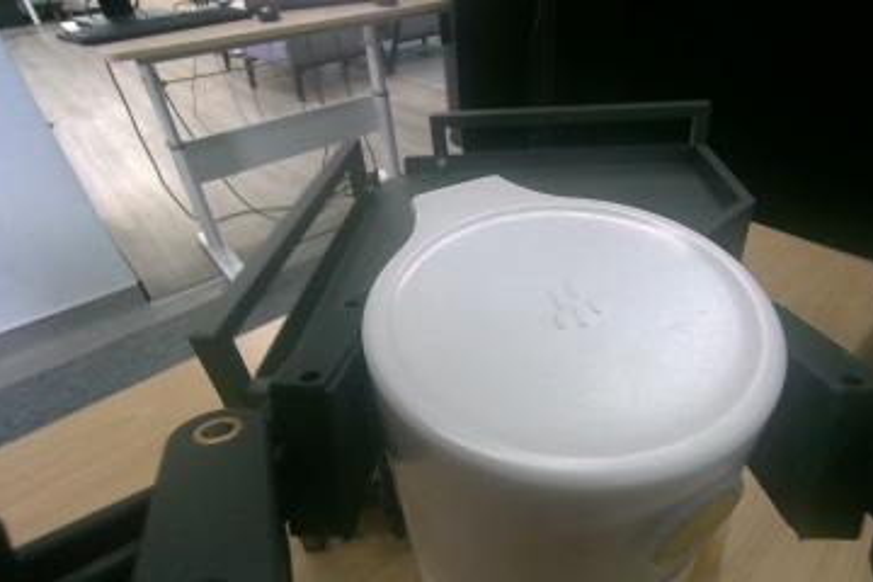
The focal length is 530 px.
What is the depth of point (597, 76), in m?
1.382
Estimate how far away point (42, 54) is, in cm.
395.5
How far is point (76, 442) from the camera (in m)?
0.378
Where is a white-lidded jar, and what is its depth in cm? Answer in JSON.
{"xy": [575, 335], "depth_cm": 7.3}
